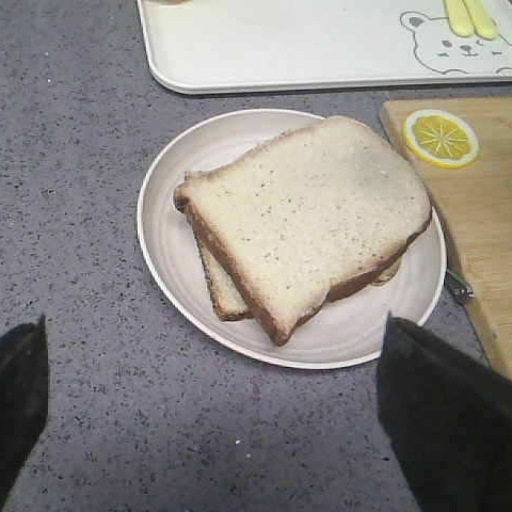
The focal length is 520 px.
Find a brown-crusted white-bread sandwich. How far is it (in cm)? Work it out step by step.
Position in the image: (303, 219)
Endpoints: (263, 144), (363, 287)
Apparent span = √((363 − 263)² + (287 − 144)²) = 174 px
Physical span ≈ 10.6 cm
Distance from the camera = focal length × physical span ÷ apparent span = 520 × 10.6 ÷ 174 = 31.7 cm
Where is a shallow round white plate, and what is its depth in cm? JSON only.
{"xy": [344, 336], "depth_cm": 31.6}
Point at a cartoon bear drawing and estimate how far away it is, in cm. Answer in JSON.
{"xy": [446, 52], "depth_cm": 48.8}
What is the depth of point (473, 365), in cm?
8.3
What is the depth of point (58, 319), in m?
0.31
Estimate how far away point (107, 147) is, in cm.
38.3
